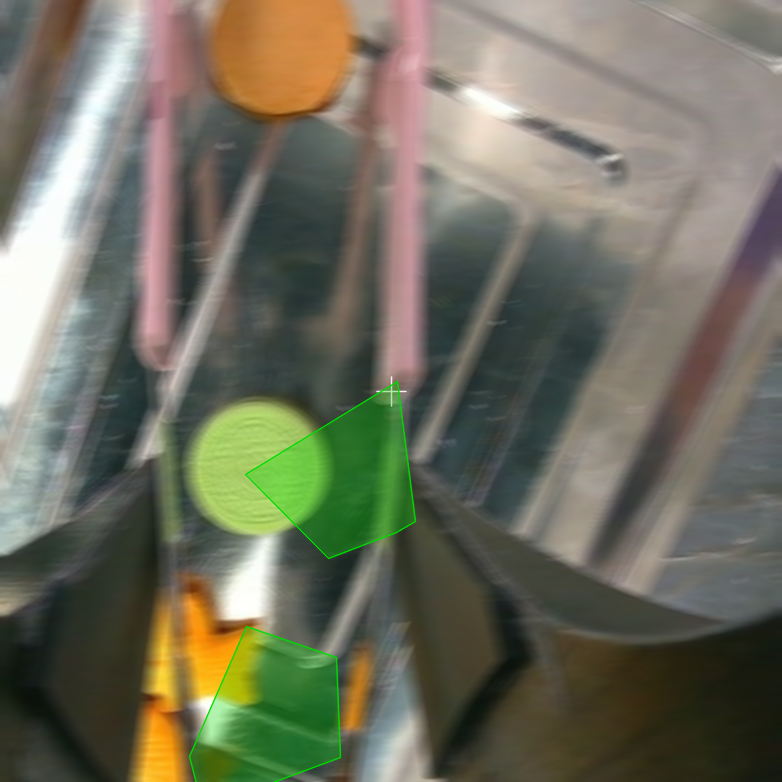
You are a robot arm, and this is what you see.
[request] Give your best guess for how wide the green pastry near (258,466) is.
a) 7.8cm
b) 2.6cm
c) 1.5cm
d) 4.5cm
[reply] d)
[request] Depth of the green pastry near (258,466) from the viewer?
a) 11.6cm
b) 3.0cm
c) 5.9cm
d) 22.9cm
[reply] d)
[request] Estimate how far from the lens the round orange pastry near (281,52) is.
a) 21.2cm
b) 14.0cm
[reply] a)
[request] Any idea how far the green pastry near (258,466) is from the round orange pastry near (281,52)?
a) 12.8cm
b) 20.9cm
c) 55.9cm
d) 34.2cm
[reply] a)
